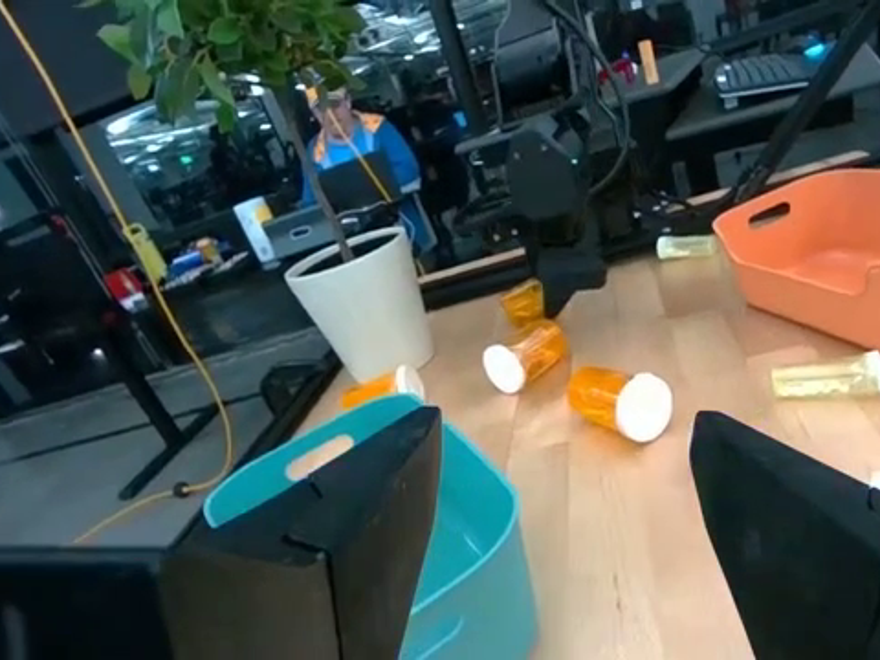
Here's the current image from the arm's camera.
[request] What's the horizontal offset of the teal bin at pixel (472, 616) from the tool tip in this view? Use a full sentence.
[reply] For the fingers to line up with the teal bin, the hand should shift 1.2 inches left.
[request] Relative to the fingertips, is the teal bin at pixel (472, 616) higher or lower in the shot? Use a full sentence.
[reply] The teal bin at pixel (472, 616) is lower in the shot.
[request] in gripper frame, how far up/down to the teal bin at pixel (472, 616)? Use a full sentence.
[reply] The TCP, moving up or down in gripper coordinates to center on the teal bin at pixel (472, 616), needs to go 5.6 inches down.
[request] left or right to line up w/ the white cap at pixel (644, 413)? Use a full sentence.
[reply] With the gripper as reference, the white cap at pixel (644, 413) sits to the right.
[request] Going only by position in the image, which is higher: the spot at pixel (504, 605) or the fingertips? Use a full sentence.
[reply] The fingertips are higher in the image.
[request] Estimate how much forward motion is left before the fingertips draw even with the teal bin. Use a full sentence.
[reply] The fingertips would draw level with the teal bin after a forward move of 3.9 inches.
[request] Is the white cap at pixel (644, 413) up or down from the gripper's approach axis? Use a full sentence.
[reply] In the tool frame, pointing straight at the white cap at pixel (644, 413) requires the gripper to move down.
